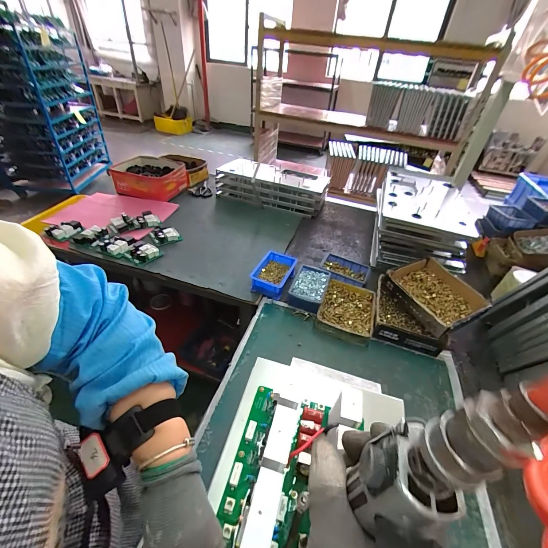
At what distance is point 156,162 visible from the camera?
123.8cm

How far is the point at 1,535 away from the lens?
0.173 meters

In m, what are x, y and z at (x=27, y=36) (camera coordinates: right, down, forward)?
(-1.587, -1.527, 1.780)

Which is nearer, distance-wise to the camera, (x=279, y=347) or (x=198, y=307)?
(x=279, y=347)

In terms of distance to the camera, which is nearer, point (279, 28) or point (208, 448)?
point (208, 448)

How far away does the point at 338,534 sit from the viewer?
0.488 ft

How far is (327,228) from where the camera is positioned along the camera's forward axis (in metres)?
1.149

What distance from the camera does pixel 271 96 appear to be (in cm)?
217.0

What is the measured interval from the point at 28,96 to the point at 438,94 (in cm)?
292.7

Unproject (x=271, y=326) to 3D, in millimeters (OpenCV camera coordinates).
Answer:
(-7, 135, 712)

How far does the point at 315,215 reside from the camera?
1.193 m

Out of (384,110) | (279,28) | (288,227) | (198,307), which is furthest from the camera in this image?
(384,110)

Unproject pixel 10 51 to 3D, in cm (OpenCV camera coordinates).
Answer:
(-164.5, -139.2, 173.0)

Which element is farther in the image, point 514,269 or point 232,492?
point 514,269

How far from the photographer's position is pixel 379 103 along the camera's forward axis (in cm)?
234.9

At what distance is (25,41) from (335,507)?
2807mm

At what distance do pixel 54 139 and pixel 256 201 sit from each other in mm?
2066

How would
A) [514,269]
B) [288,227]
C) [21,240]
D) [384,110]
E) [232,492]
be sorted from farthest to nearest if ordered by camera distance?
[384,110]
[288,227]
[514,269]
[232,492]
[21,240]

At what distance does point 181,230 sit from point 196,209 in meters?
0.183

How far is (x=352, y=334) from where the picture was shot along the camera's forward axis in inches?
27.25

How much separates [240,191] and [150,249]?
1.657 feet

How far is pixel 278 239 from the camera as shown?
1036mm

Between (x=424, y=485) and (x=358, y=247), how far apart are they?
3.229 feet
